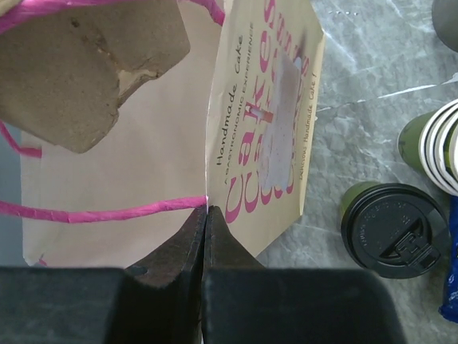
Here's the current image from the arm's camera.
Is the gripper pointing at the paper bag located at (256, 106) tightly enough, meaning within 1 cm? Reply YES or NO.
NO
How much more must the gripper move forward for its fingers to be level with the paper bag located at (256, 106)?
5.9 cm
